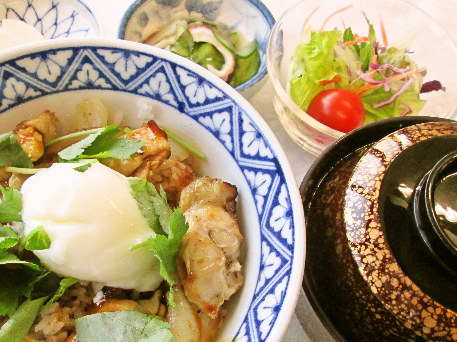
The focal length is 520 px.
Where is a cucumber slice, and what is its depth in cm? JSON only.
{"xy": [245, 68], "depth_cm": 28.2}
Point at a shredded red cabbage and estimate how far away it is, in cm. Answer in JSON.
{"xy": [396, 94], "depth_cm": 26.4}
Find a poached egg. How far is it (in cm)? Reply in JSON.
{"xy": [91, 226], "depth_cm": 18.6}
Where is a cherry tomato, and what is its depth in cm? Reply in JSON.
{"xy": [337, 109], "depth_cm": 25.4}
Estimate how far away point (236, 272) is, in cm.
18.7
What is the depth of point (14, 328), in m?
0.180
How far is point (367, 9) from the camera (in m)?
0.285
